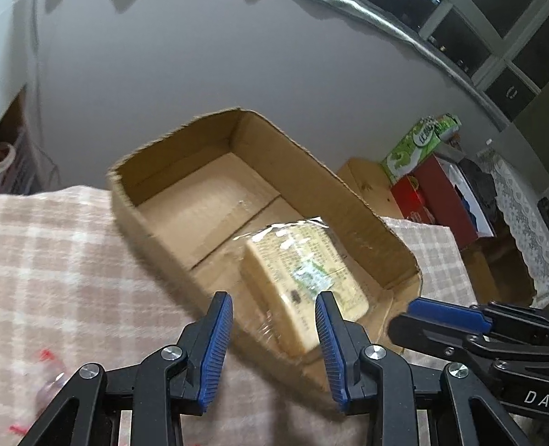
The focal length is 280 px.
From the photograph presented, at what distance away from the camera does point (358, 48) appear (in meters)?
0.56

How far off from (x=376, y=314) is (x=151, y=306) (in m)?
0.22

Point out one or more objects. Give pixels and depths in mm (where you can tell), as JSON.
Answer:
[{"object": "open cardboard box", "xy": [373, 220], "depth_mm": 274}, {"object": "cellophane-wrapped tan snack pack", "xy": [309, 280], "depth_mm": 226}, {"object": "checked tablecloth", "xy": [6, 266]}]

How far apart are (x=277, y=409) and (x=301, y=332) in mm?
73

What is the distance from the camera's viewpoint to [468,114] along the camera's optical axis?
2.576 feet

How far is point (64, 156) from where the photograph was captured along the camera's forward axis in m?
0.62

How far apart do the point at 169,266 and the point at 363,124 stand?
0.76 metres

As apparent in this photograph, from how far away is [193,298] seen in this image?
0.20 meters

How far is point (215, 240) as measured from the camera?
25.0 centimetres

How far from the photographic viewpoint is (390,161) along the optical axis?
0.92 metres

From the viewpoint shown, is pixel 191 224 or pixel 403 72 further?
pixel 403 72

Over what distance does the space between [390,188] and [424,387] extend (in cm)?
92.1

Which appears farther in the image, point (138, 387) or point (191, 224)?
point (191, 224)

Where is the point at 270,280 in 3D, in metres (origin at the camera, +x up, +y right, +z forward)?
(-0.045, -0.003, 0.218)

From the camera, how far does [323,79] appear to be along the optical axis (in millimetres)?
625

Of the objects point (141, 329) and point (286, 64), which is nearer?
point (141, 329)

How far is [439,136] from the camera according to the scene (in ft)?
2.46

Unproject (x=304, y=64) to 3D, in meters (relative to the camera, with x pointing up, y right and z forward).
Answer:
(0.368, 0.068, 0.581)
